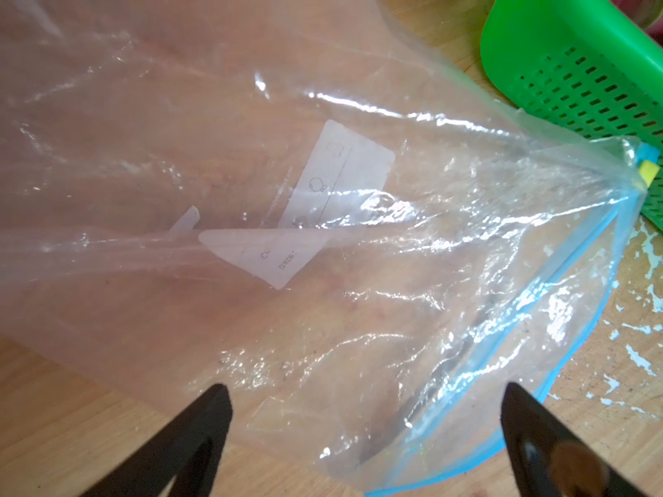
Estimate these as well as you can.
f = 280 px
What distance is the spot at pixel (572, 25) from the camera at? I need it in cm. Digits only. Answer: 11.8
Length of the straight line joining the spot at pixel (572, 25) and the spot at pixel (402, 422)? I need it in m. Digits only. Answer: 0.232
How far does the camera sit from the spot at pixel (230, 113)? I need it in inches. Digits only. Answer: 7.3
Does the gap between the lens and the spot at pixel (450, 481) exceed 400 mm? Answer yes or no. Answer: No
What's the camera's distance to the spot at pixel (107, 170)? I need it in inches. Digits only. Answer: 7.1
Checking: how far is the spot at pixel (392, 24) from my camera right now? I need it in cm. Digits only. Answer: 19.4
